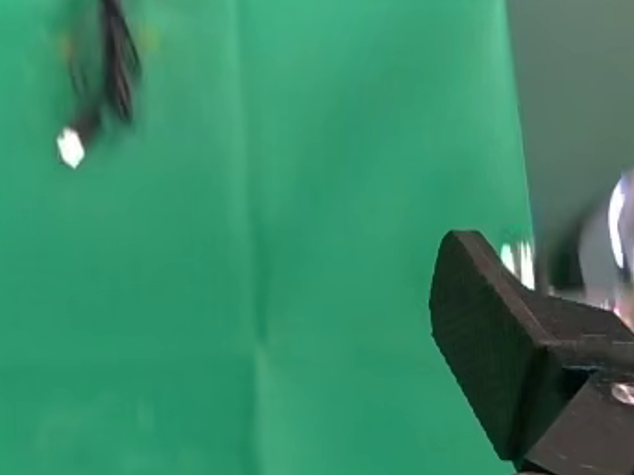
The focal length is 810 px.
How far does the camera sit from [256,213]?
451 millimetres

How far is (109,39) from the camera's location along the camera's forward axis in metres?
0.479

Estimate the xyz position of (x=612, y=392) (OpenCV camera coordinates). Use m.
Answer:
(0.038, 0.021, 0.119)

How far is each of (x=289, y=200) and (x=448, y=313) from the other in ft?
0.970

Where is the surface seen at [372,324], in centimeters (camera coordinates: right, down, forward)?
(2.6, 4.5, 43.6)

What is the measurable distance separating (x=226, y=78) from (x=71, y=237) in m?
0.132

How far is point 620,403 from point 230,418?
320 millimetres

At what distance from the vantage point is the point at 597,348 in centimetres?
13.1

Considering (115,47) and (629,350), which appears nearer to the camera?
(629,350)

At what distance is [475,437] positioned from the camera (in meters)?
0.423

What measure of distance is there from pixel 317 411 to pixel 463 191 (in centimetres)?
14.3

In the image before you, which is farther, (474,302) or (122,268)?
(122,268)

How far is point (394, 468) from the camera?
41.6 centimetres

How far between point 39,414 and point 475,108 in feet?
0.961

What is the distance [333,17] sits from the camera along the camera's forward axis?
1.605 ft

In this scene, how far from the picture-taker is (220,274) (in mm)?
440

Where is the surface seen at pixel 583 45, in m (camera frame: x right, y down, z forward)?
(0.146, -0.109, 0.492)

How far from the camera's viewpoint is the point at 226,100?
0.471 m

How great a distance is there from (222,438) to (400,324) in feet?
0.357

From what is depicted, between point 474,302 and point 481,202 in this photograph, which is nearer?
point 474,302

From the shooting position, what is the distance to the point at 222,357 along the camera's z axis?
427 mm
